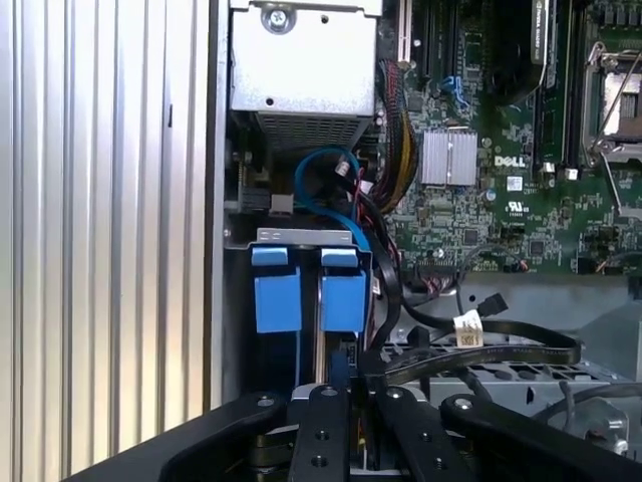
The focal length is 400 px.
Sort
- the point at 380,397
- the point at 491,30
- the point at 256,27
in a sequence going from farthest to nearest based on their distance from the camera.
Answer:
the point at 491,30 > the point at 256,27 > the point at 380,397

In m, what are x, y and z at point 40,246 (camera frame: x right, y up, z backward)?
(-0.232, -0.001, -0.323)

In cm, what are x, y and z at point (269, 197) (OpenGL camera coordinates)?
(-2.6, 2.4, -19.5)

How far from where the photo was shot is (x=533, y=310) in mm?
344

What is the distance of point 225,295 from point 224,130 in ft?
0.238

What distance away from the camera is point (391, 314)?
220 millimetres

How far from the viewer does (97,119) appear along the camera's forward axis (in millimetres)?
322

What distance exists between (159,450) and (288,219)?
166mm

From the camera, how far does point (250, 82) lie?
0.552 feet

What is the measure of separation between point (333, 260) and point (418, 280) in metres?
0.161

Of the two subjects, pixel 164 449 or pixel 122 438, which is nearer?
pixel 164 449

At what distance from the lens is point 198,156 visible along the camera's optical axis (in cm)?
32.9

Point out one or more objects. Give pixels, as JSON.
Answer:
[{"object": "small white plug", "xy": [468, 325]}, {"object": "flat black disk wire", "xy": [482, 353]}]

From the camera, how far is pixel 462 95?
0.316 meters

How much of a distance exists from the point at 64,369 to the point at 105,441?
2.78 inches

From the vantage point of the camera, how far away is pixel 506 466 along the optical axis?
3.66 inches

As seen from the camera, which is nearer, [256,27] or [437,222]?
[256,27]

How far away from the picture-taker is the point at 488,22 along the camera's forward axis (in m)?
0.314
